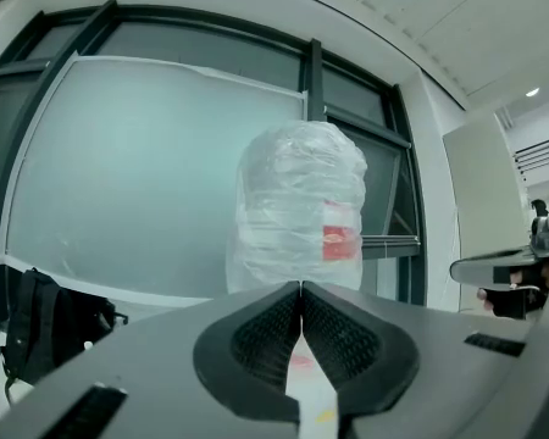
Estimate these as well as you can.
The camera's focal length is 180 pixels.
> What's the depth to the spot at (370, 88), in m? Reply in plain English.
From the viewpoint of this photo, the spot at (370, 88) is 1.303 metres away.
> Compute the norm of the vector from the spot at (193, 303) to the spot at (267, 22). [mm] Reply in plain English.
A string stretched from the spot at (193, 303) to the spot at (267, 22) would measure 1809 millimetres.
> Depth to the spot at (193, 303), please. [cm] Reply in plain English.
From the viewpoint of this photo, the spot at (193, 303) is 76.4 centimetres away.
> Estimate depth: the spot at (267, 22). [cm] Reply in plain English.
The z-distance from the camera to the spot at (267, 22) is 89.3 centimetres.
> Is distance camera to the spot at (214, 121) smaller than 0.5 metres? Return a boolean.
false
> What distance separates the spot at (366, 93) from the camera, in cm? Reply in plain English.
From the viewpoint of this photo, the spot at (366, 93) is 130.0 centimetres away.
